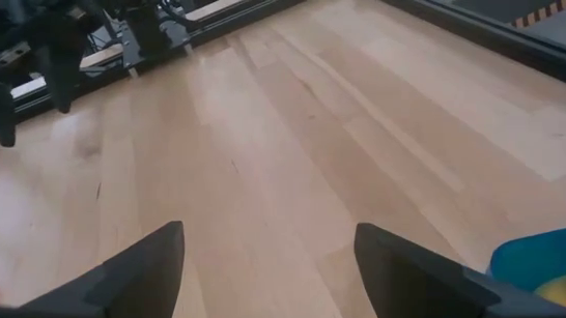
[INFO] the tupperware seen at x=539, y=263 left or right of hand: right
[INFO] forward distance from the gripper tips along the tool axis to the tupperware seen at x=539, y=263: 0.056 meters
